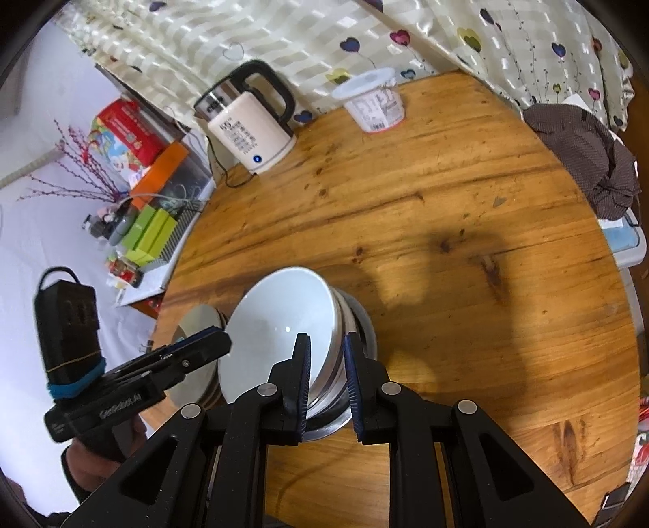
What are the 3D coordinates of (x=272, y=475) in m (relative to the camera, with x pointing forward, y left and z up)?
(0.182, 0.050, -0.193)

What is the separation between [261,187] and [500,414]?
534 millimetres

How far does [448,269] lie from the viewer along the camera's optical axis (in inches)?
7.79

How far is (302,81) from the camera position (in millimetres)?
469

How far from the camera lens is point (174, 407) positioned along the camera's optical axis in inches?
12.19

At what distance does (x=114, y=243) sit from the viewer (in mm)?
598

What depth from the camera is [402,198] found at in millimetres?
266

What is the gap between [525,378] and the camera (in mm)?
121

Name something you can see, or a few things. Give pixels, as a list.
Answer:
- dark cloth [584,159]

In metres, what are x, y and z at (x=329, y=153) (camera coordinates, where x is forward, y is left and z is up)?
(0.413, -0.010, 0.221)

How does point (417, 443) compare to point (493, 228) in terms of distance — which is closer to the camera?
point (417, 443)

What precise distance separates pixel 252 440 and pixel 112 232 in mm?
858

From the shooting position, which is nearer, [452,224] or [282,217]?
[452,224]

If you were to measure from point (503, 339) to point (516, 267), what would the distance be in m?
0.062

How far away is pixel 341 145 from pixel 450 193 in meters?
0.252

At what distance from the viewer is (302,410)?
2.98 inches

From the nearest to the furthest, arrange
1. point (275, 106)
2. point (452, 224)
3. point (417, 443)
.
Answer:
point (417, 443) → point (452, 224) → point (275, 106)

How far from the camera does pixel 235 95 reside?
16.10 inches
